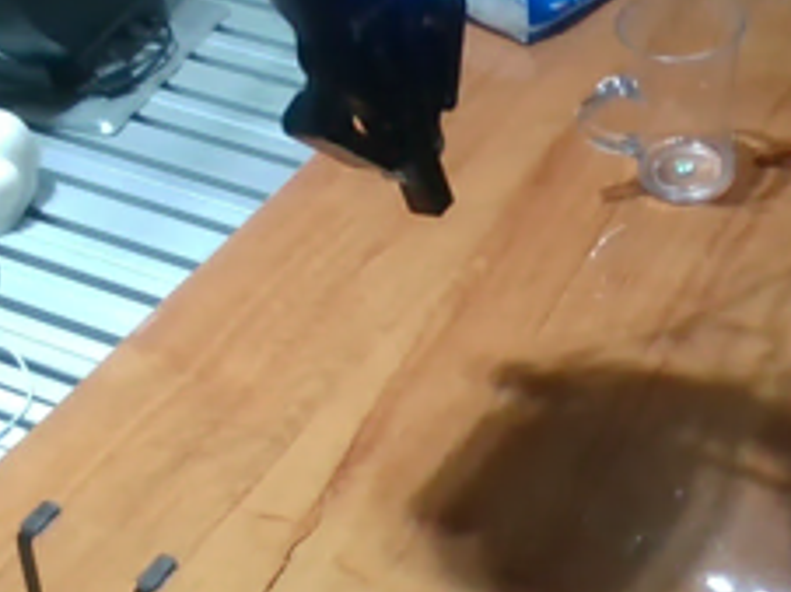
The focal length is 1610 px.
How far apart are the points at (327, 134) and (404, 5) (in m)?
0.081
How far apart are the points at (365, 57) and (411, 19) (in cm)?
3.1
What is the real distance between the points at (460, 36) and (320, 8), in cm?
10.3
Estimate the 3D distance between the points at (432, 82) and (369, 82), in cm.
4.1
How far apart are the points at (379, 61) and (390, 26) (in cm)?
2.4
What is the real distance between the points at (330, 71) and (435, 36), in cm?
8.6
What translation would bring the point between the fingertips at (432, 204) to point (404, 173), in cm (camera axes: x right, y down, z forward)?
-1.0, -0.9, -3.3
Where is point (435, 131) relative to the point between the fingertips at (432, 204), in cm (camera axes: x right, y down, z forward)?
0.6, -3.1, -3.0
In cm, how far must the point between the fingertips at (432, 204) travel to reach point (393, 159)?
5.6
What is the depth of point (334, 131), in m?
0.754
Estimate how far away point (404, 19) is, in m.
0.772
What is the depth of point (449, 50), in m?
0.813
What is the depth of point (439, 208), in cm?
83.4
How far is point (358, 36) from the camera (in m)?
0.757
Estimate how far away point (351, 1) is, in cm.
72.8
